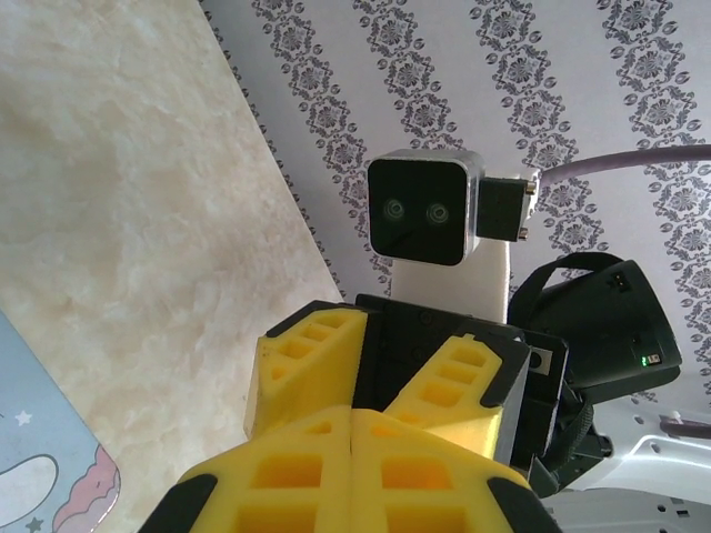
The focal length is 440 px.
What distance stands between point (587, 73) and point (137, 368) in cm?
60.2

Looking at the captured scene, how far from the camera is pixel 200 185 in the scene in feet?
1.48

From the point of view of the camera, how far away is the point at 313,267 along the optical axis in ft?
2.02

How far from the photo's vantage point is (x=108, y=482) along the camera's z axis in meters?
0.20

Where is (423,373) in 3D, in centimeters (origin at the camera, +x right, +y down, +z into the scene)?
(2.2, 3.0, 12.7)

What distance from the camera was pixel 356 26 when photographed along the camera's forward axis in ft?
1.97

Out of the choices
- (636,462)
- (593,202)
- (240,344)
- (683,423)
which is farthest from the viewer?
(593,202)

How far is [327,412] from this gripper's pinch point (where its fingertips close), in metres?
0.01

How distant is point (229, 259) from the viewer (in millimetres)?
455

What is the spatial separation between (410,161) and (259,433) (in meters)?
0.11

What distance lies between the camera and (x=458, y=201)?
16.1cm

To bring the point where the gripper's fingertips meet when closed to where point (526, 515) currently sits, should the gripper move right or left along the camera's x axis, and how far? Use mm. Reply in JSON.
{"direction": "right", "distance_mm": 22}

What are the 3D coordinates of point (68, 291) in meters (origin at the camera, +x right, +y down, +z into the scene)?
(-0.188, 0.014, 0.290)

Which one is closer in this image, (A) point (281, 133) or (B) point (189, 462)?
(B) point (189, 462)

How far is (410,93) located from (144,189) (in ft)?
1.30

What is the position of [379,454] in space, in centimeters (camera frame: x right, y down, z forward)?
(0.5, 3.0, 7.0)

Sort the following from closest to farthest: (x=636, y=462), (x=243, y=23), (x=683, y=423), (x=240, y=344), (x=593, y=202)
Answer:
(x=636, y=462)
(x=683, y=423)
(x=240, y=344)
(x=593, y=202)
(x=243, y=23)

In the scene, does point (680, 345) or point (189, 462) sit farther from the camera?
point (680, 345)

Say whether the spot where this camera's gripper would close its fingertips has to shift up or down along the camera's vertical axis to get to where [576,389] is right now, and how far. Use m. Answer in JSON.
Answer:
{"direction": "down", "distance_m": 0.029}

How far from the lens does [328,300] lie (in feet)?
2.05

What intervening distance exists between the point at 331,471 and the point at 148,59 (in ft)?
1.61

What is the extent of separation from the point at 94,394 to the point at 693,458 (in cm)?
39.1

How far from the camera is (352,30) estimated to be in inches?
23.81

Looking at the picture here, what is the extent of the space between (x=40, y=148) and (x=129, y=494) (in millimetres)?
246

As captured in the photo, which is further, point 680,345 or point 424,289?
point 680,345

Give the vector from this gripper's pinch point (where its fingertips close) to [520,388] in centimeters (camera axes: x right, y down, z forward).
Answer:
(5.2, 0.2, 4.0)

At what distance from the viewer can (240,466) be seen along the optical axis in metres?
0.07
